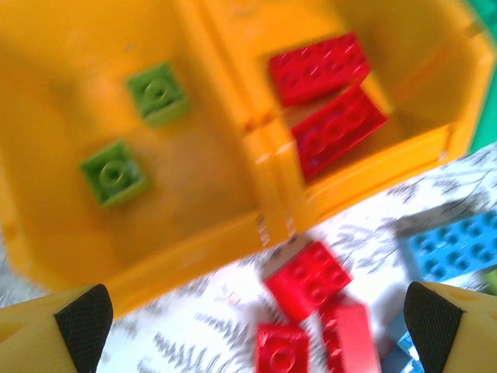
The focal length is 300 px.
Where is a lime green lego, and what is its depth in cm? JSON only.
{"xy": [116, 178], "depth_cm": 19.0}
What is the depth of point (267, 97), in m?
0.140
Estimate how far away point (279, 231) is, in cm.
16.9
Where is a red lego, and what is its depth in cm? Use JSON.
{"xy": [307, 73], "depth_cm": 20.2}
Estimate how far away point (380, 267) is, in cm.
20.4
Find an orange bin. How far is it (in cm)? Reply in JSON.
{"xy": [227, 194], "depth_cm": 20.8}
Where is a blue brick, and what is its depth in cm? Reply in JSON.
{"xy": [440, 254], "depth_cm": 18.6}
